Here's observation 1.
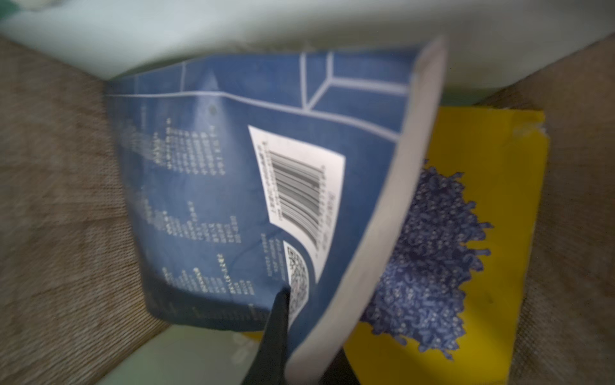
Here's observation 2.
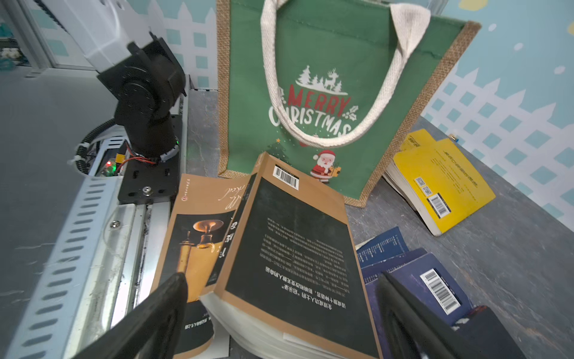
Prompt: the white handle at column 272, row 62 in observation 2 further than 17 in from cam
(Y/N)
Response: N

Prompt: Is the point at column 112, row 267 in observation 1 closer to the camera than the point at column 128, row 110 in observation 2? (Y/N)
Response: Y

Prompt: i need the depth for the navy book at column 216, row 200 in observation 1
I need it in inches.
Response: approx. 3.4 in

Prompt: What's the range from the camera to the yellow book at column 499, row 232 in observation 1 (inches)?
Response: approx. 4.2 in

